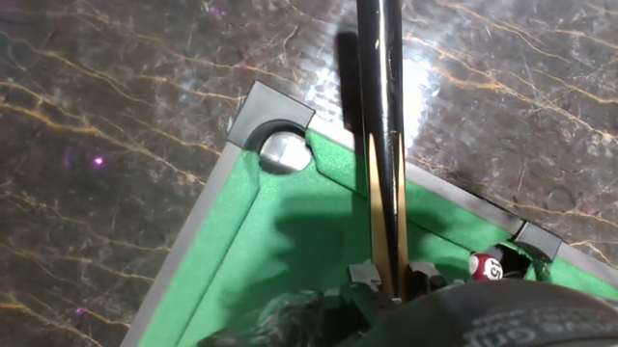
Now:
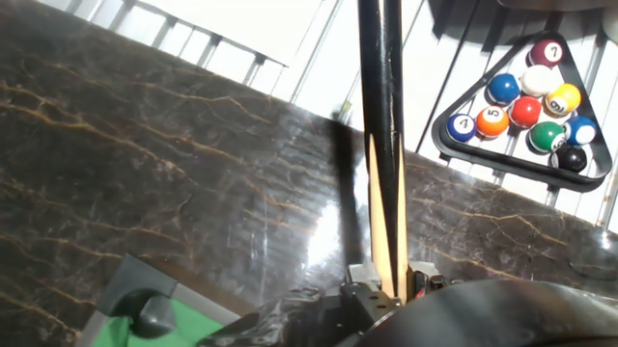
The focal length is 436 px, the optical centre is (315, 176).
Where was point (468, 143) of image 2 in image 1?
out of view
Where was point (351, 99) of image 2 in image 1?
out of view
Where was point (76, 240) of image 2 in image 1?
[175, 78]
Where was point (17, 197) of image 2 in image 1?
[103, 30]
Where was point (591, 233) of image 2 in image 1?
out of view
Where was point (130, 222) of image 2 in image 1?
[232, 58]
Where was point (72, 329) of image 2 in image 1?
[183, 171]
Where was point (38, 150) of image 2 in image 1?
out of view
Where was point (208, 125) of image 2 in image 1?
out of view
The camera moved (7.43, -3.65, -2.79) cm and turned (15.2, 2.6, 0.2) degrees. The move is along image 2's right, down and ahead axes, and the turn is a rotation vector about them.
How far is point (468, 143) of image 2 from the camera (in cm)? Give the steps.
Match in image 1: out of view, so can't triangulate
Depth ≈ 36.7 cm
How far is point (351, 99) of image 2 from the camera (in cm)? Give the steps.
Match in image 1: out of view, so can't triangulate
Depth ≈ 38.0 cm
